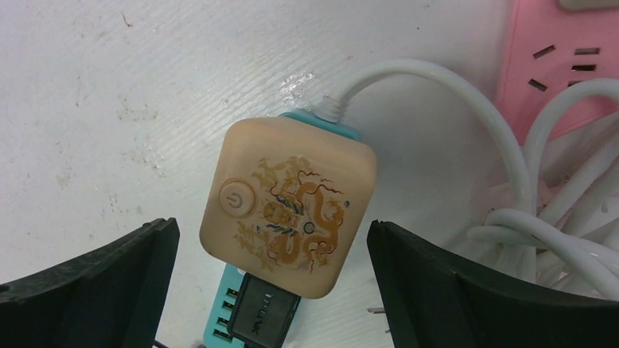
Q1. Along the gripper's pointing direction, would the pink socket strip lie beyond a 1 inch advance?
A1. Yes.

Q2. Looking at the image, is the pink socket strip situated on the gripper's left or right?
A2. Right.

